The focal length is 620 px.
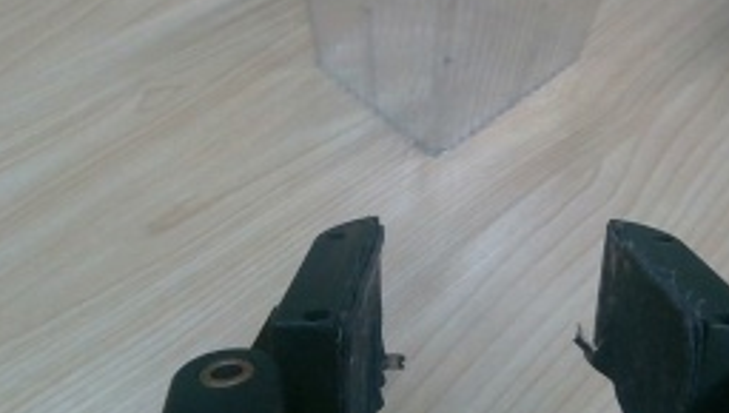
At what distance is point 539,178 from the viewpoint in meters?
0.246

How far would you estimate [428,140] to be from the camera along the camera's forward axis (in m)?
0.248

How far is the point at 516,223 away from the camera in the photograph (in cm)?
23.3

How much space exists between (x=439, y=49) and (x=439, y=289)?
8.2 cm

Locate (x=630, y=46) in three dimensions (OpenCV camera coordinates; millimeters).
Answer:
(130, -78, 293)

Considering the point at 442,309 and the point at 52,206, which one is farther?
the point at 52,206

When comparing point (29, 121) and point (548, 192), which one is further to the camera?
point (29, 121)

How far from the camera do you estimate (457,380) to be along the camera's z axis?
197mm

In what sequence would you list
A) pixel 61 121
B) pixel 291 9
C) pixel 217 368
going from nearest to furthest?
pixel 217 368 < pixel 61 121 < pixel 291 9

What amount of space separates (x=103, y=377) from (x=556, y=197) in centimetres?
17.3

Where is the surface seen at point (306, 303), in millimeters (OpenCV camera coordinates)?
(-7, 13, 80)

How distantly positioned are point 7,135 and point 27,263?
65 mm

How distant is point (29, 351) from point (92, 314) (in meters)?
0.021

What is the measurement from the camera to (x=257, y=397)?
2.66 inches

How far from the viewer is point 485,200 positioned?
0.240m

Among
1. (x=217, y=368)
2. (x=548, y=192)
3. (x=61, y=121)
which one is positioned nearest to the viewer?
(x=217, y=368)

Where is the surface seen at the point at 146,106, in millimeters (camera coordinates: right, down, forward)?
(-89, -41, 273)

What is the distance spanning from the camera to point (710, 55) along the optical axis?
289 millimetres

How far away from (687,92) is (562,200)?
3.70 inches

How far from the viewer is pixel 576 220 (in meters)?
0.233

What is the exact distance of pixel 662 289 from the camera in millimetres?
79

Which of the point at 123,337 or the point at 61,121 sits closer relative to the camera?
the point at 123,337

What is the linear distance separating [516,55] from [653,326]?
17.6 cm
